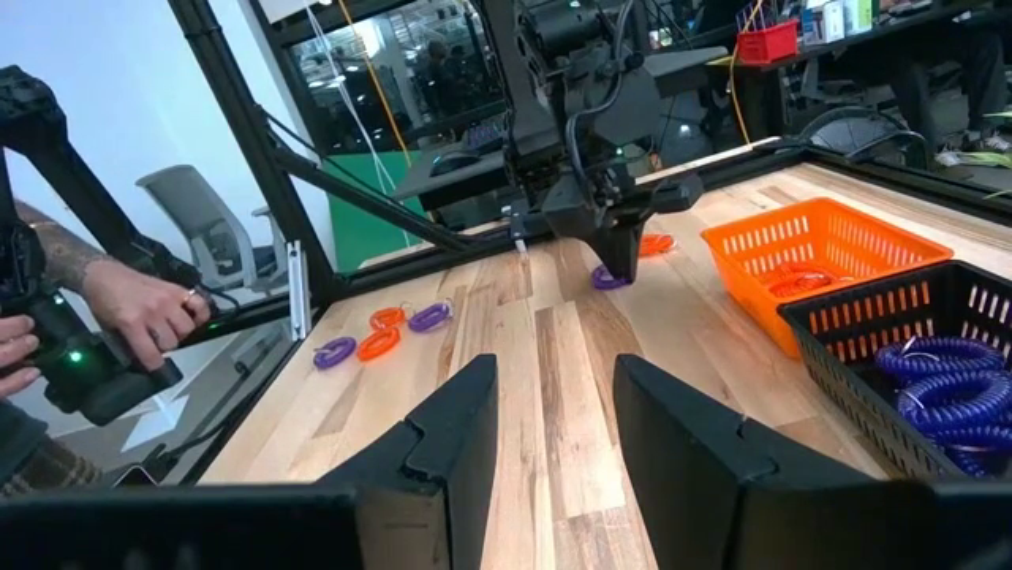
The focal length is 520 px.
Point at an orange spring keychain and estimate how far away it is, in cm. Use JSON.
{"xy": [385, 339], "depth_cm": 59.1}
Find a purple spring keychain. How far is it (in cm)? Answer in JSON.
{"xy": [336, 350], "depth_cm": 60.1}
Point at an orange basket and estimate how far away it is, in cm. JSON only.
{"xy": [816, 231], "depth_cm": 44.6}
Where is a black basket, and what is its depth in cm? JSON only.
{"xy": [946, 300], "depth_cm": 31.0}
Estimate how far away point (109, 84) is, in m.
2.464
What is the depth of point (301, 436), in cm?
46.2
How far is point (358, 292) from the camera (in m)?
0.780
